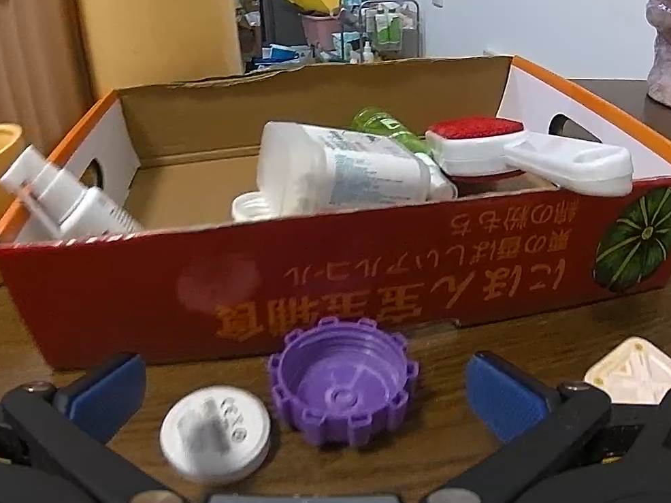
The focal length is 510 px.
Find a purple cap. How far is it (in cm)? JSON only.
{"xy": [344, 381], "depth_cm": 18.5}
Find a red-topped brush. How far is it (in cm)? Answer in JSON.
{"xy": [479, 143], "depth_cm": 25.5}
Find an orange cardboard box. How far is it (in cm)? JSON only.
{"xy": [350, 280], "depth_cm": 19.3}
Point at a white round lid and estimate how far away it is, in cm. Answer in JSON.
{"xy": [218, 431], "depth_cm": 17.0}
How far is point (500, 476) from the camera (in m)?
0.07
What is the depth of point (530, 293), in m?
0.21
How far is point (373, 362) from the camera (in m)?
0.19
